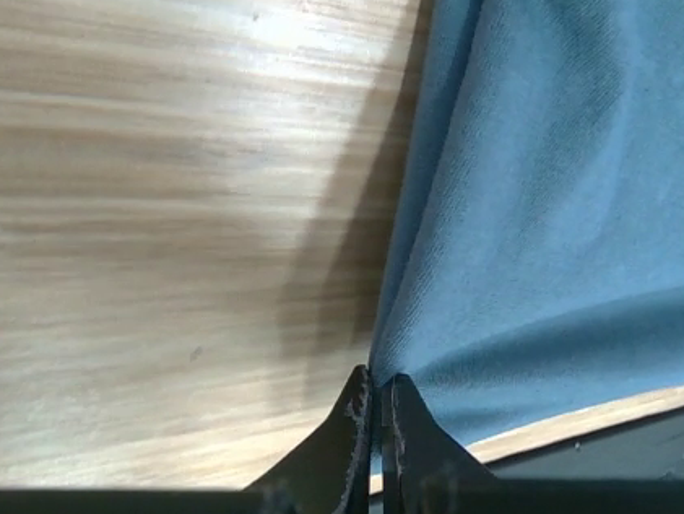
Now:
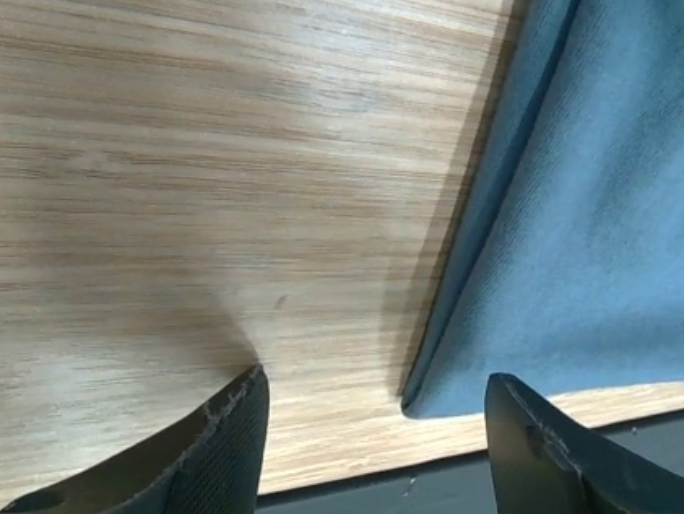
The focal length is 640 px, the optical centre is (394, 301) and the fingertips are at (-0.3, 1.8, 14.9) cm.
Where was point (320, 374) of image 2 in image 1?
[246, 420]
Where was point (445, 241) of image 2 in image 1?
[359, 282]
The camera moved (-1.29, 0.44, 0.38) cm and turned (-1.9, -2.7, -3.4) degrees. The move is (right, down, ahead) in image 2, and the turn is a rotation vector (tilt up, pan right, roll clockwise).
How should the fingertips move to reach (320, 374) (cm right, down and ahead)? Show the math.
Same point in image 1: (246, 420)
Lens distortion: small
With the camera's turn undone = (246, 420) rotated by (1.9, 2.7, 3.4) degrees = (272, 389)
Parallax in x = 272 - 320 = -48 px
Pixels from centre = 272 - 394 = -122 px
Depth = (focal length · move right - pixels from centre · move ahead) / parallax = (640 · (-1.29) - (-122) · 0.38) / (-48) = (-825.6 - (-46.36)) / (-48) = -779.24 / (-48) = 16.2 cm
Right of the camera = (x - centre x) · depth / focal length = (320 - 394) · 16.2 / 640 = -1.9 cm
Down from the camera = (y - centre y) · depth / focal length = (374 - 301) · 16.2 / 640 = 1.8 cm
From the fingertips = (right, down, depth) - fingertips = (-1.9, 1.8, 16.2) - (-0.3, 1.8, 14.9) = (-1.6, 0.0, 1.3) cm
Between the fingers? maybe
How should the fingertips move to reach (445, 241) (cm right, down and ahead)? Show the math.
Same point in image 1: (359, 282)
Lens distortion: small
With the camera's turn undone = (359, 282) rotated by (1.9, 2.7, 3.4) degrees = (391, 260)
Parallax in x = 391 - 445 = -54 px
Pixels from centre = 391 - 394 = -3 px
Depth = (focal length · move right - pixels from centre · move ahead) / parallax = (640 · (-1.29) - (-3) · 0.38) / (-54) = (-825.6 - (-1.14)) / (-54) = -824.46 / (-54) = 15.3 cm
Right of the camera = (x - centre x) · depth / focal length = (445 - 394) · 15.3 / 640 = 1.2 cm
Down from the camera = (y - centre y) · depth / focal length = (241 - 301) · 15.3 / 640 = -1.4 cm
From the fingertips = (right, down, depth) - fingertips = (1.2, -1.4, 15.3) - (-0.3, 1.8, 14.9) = (1.5, -3.2, 0.4) cm
Between the fingers? no
